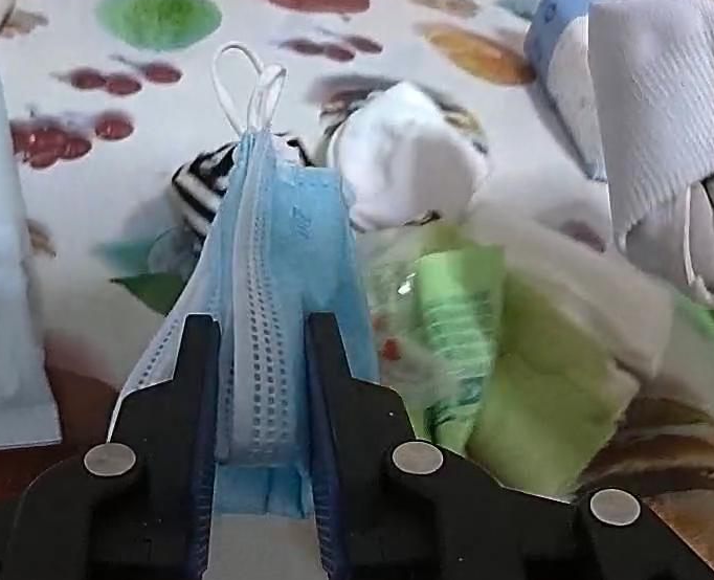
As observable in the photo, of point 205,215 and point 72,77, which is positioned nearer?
point 205,215

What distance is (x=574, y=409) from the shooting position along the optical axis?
8.18 inches

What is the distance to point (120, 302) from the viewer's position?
0.766ft

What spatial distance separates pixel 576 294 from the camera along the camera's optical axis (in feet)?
0.83

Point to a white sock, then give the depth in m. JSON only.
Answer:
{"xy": [408, 153], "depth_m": 0.270}

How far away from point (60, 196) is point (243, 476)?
0.638ft

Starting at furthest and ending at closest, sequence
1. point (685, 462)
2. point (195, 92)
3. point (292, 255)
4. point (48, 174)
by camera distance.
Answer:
1. point (195, 92)
2. point (48, 174)
3. point (685, 462)
4. point (292, 255)

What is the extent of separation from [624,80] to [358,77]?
252 millimetres

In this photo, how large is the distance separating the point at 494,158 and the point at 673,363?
0.481 feet

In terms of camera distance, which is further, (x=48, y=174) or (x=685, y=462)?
(x=48, y=174)

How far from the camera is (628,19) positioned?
5.45 inches

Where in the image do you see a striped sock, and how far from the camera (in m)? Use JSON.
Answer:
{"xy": [199, 190], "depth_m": 0.244}

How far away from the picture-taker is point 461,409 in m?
0.20

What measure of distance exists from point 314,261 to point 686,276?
86 mm

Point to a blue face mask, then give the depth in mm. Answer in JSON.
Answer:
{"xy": [272, 284], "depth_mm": 121}

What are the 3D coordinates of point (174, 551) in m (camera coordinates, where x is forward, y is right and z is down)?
(0.072, -0.021, 0.033)

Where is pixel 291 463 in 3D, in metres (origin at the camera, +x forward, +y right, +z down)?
(0.111, -0.011, 0.031)

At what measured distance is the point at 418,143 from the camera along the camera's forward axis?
0.27 metres

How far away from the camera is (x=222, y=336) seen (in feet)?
0.37

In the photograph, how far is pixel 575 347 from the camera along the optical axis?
0.22 m
